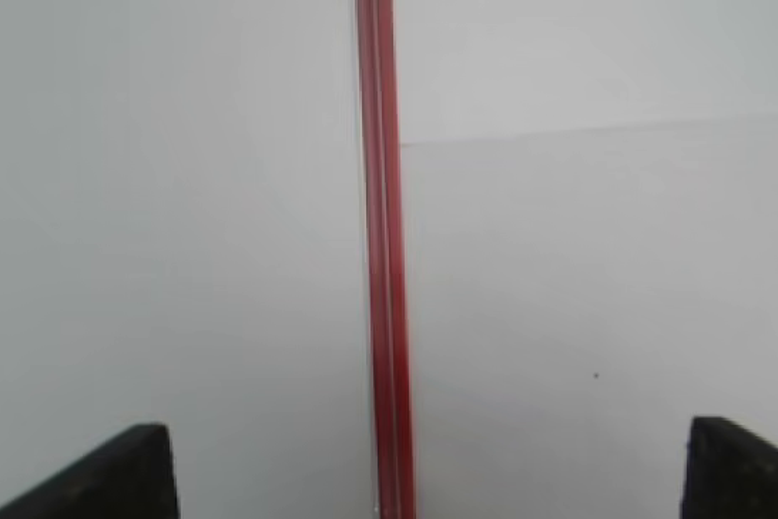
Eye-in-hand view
Is the red strip on the gripper's line, within 1 inch? (Y/N)
Answer:
Y
Project the fingertip-to-red strip vector onto the approach axis: how long is it? Use a full sentence.
Answer:
The along-axis distance from the fingertips to the red strip works out to 3.4 inches.
